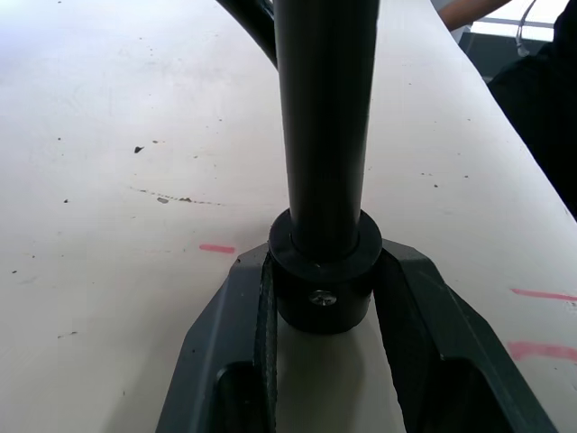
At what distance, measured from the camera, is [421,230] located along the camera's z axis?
0.398 feet

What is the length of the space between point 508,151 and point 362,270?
4.92 inches

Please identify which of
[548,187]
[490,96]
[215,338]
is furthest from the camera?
[490,96]

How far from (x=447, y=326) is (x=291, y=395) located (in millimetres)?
43

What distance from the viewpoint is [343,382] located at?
8.8cm

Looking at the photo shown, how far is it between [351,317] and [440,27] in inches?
11.02

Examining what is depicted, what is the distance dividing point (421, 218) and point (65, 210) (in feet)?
0.41

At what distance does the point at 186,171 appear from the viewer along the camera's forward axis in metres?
0.14

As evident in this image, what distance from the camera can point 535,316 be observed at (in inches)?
3.93

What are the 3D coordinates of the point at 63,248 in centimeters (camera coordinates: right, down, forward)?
(-7.2, 1.0, 11.3)

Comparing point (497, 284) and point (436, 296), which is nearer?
point (436, 296)

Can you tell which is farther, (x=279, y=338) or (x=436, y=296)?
(x=279, y=338)

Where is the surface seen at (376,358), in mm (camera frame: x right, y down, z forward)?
(23, 36, 93)

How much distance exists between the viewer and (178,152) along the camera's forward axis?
5.90 inches

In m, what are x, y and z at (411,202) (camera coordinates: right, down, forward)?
(0.045, -0.006, 0.131)

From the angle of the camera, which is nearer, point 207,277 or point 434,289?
point 434,289

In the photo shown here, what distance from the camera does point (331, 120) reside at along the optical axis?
0.06 metres

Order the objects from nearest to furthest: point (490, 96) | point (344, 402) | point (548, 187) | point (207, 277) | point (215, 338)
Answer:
point (215, 338)
point (344, 402)
point (207, 277)
point (548, 187)
point (490, 96)

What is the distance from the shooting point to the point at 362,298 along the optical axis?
3.36 inches

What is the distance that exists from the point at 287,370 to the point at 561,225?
11.1 centimetres

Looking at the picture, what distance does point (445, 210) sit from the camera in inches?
5.09

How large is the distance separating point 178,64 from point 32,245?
5.46 inches

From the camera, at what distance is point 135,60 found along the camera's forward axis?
21.1cm
